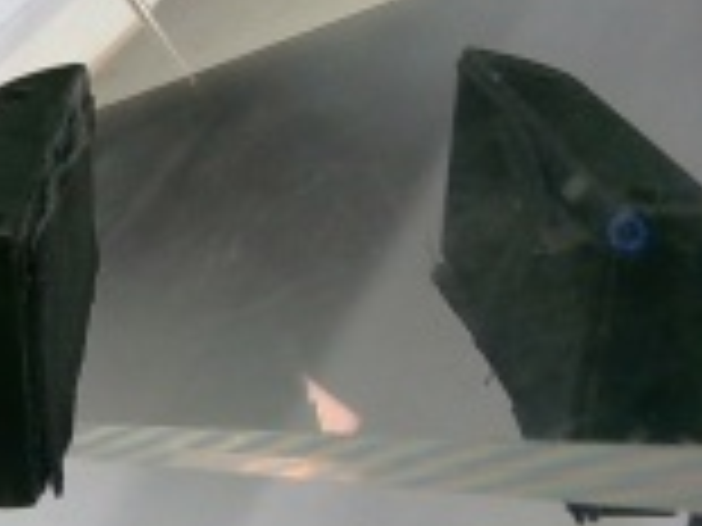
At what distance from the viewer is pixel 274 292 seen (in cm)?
23.9

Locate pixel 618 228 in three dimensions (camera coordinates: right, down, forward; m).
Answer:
(0.021, -0.003, 0.084)

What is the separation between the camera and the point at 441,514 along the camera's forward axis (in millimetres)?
193

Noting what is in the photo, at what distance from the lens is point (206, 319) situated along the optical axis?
0.772ft

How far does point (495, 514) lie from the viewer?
0.632ft

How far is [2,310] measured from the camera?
78mm

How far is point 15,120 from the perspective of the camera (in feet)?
0.316

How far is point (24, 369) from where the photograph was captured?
0.080 metres

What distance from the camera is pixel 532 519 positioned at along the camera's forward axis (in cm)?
19.1

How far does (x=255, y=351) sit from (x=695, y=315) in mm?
151

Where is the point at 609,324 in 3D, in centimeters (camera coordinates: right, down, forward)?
(2.1, 0.5, 8.6)

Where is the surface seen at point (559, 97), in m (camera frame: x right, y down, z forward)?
(0.021, -0.017, 0.105)

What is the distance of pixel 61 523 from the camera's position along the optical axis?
0.655ft
